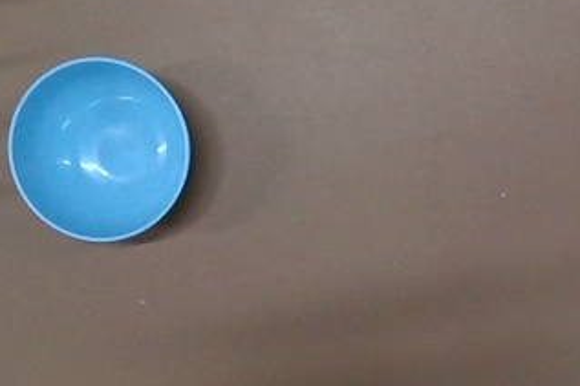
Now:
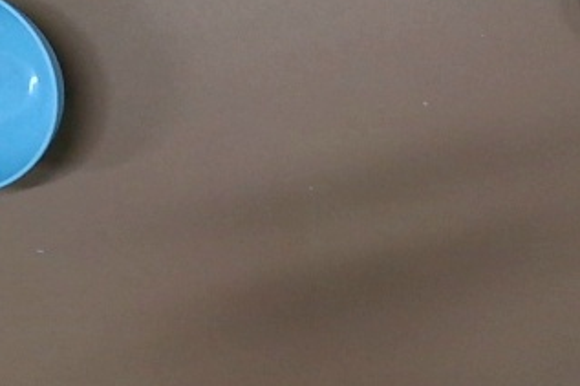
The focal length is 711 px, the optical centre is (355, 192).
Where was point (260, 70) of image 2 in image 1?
[360, 154]
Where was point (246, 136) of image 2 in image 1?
[341, 211]
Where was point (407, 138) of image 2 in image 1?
[485, 224]
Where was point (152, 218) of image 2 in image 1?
[249, 279]
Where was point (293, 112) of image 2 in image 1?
[385, 193]
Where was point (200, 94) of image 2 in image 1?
[304, 171]
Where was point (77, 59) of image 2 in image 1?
[201, 133]
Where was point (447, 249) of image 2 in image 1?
[514, 329]
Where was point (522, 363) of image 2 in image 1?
out of view
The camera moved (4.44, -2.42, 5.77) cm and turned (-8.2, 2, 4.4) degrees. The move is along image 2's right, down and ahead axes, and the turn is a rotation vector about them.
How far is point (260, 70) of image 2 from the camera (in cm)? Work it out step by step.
In image 1: (360, 154)
Lens distortion: small
Corrected for the turn = (360, 154) rotated by (8.2, -2, -4.4) degrees = (328, 51)
Parallax in x = 328 - 260 = 68 px
Pixels from centre = 328 - 355 = -27 px
Depth = (focal length * move right - pixels from centre * move ahead) / parallax = (711 * 4.44 - (-27) * 5.77) / 68 = (3156.84 - (-155.79)) / 68 = 3312.63 / 68 = 48.7 cm
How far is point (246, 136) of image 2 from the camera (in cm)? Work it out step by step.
In image 1: (341, 211)
Lens distortion: small
Corrected for the turn = (341, 211) rotated by (8.2, -2, -4.4) degrees = (314, 111)
Parallax in x = 314 - 246 = 68 px
Pixels from centre = 314 - 355 = -41 px
Depth = (focal length * move right - pixels from centre * move ahead) / parallax = (711 * 4.44 - (-41) * 5.77) / 68 = (3156.84 - (-236.57)) / 68 = 3393.41 / 68 = 49.9 cm
